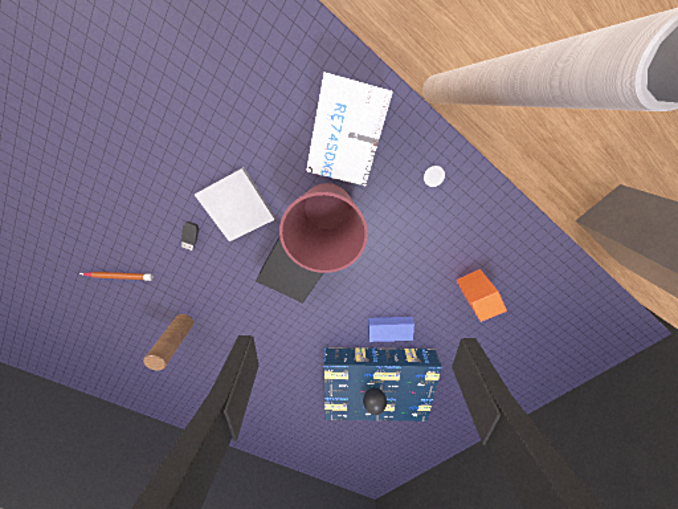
(1) Is it point [568, 298] or the coin at [433, 175] that's closer to the camera?
(1) the coin at [433, 175]
(2) point [568, 298]
Solution: (1) the coin at [433, 175]
(2) Which one's further back, the block at [481, 294] or point [232, 306]?
(1) point [232, 306]
(2) the block at [481, 294]
Solution: (1) point [232, 306]
(3) Tell me if the plug at [190, 235] is nearer to the camera than 0.5 meters.
(1) No
(2) Yes
Solution: (2) Yes
